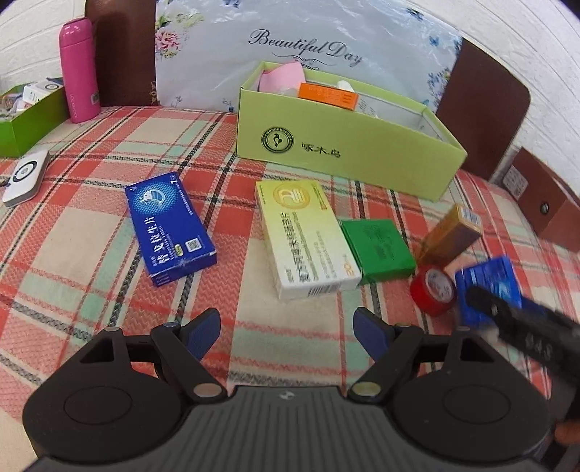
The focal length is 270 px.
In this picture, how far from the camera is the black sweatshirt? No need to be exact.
This photo doesn't show any black sweatshirt.
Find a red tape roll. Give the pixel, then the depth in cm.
x=433, y=291, 21cm
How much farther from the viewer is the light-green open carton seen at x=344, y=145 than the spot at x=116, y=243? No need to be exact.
8cm.
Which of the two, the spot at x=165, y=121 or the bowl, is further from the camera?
I don't see the bowl anywhere in the frame.
